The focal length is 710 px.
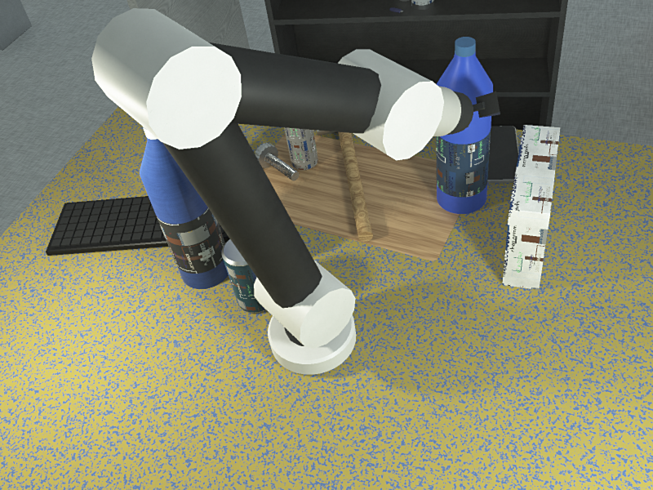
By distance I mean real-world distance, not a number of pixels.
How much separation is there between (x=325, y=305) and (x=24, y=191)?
6.576 feet

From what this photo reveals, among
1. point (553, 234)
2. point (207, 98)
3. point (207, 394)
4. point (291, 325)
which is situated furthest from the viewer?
point (553, 234)

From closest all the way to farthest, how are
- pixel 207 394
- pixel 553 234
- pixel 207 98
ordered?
pixel 207 98 < pixel 207 394 < pixel 553 234

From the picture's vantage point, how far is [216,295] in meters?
1.176

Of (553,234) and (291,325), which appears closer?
(291,325)

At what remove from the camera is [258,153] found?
1.357 meters

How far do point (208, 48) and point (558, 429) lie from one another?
0.666 meters

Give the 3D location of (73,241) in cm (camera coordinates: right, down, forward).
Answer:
(-45.9, -0.7, 128.3)

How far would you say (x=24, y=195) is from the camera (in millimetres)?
2588

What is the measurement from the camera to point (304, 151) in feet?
4.367

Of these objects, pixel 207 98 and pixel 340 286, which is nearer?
pixel 207 98

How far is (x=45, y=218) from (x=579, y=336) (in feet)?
3.244

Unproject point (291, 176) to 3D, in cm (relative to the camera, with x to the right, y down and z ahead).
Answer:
(-6.5, -12.7, 131.7)

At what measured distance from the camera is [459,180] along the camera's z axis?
1.182 metres

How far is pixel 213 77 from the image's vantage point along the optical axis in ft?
2.128

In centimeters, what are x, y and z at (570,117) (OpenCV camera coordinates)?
(87.0, -45.6, 252.2)

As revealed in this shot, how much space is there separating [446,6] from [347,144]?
923mm

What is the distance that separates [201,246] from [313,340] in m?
0.260

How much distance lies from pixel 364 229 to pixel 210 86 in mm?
590

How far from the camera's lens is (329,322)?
3.248 ft

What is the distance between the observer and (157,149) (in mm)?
1005

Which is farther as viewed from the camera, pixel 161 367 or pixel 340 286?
pixel 161 367

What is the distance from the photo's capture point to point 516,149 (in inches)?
52.17
